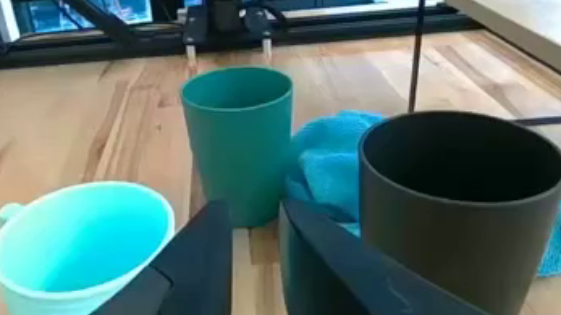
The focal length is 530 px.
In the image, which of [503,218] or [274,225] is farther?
[274,225]

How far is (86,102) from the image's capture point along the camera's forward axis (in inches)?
23.44

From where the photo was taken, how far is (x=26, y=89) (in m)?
0.638

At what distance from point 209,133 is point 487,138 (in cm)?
16.6

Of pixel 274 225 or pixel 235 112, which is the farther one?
pixel 274 225

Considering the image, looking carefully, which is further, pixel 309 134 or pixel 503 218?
pixel 309 134

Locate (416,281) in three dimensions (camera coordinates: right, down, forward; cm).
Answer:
(1.8, 1.7, 7.4)

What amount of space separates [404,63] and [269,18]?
0.750 ft

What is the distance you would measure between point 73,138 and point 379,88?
0.343 m

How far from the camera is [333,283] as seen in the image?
2.95 inches

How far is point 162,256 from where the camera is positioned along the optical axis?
7.5 centimetres

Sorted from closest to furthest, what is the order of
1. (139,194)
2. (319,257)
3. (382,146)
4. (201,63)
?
(319,257)
(382,146)
(139,194)
(201,63)

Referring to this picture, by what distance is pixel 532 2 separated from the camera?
0.350 metres

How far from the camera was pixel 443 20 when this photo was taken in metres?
0.783

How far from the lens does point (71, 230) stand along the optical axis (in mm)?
271

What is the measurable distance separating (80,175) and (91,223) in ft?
0.643

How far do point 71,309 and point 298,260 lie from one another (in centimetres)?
15.1

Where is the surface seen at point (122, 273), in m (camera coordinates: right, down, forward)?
(-0.089, 0.065, 0.284)

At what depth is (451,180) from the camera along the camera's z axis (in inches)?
10.18

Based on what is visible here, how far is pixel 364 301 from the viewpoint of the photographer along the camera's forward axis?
0.067 meters

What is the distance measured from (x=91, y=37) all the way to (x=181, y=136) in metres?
0.349

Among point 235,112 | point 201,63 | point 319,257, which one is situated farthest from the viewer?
point 201,63

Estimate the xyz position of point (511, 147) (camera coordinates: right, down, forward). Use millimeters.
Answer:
(98, -5, 239)
